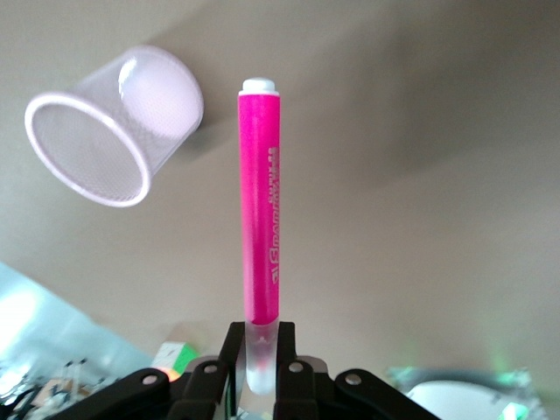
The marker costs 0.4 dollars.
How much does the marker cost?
The marker costs 0.4 dollars.
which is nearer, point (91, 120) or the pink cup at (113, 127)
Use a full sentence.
Between point (91, 120) and the pink cup at (113, 127), the one closer to the camera is the pink cup at (113, 127).
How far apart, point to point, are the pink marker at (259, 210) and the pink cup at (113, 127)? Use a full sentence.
The direct distance between the pink marker at (259, 210) and the pink cup at (113, 127) works out to 13.2 cm.
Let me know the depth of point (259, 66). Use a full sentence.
The depth of point (259, 66) is 24.9 cm.
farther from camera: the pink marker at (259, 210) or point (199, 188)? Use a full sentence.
Between the pink marker at (259, 210) and point (199, 188), the greater distance from the camera belongs to point (199, 188).
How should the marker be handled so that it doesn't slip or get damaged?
Grip it firmly enough that it doesn't slip, but don't squeeze so hard that the plastic cracks.
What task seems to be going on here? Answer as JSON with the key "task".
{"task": "moving a marker with the gripper, possibly to put it in the round container"}
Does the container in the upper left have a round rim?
Yes, the container in the upper left has a round rim.
